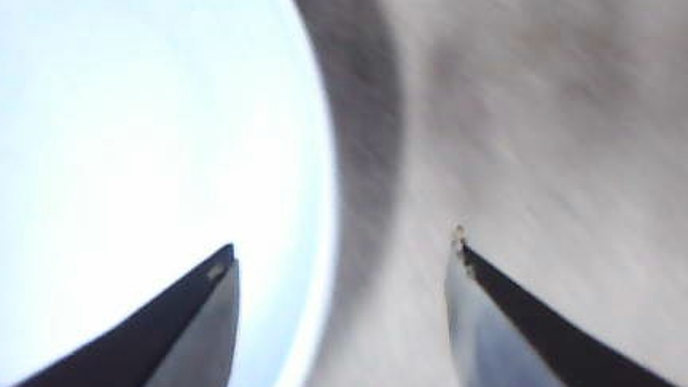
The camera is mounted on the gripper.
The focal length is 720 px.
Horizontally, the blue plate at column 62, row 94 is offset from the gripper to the left.
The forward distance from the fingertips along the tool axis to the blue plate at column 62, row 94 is 10.3 centimeters.
